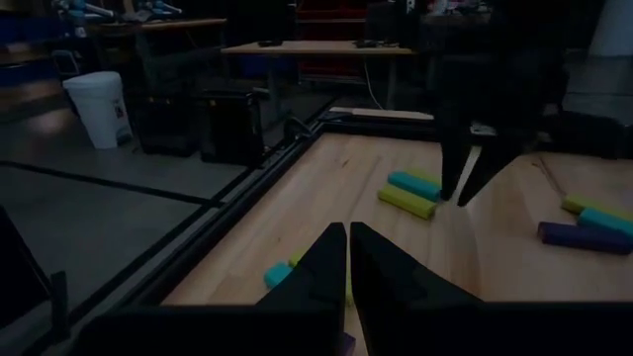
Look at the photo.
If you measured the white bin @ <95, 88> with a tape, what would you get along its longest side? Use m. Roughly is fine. 0.64
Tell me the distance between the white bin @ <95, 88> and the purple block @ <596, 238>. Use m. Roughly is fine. 3.33
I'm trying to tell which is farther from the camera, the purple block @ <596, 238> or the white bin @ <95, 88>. white bin
